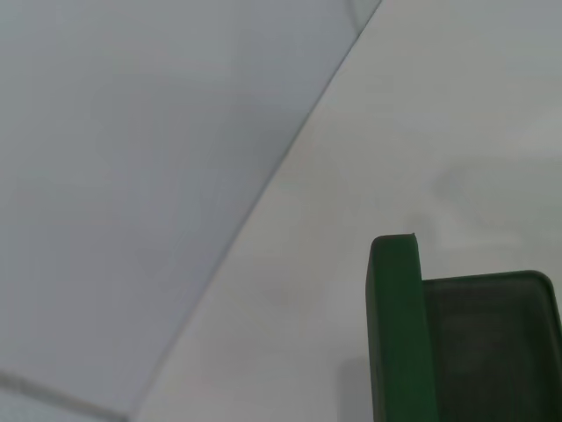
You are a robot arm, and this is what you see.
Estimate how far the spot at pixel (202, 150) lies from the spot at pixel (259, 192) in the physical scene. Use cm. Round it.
9 cm
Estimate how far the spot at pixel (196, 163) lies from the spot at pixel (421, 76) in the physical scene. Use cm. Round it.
21 cm
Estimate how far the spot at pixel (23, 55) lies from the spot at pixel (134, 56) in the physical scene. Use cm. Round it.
7 cm
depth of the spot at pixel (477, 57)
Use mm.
450 mm
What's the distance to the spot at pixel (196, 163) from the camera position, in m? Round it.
0.39 m
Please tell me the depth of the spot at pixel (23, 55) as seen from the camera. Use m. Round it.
0.27 m
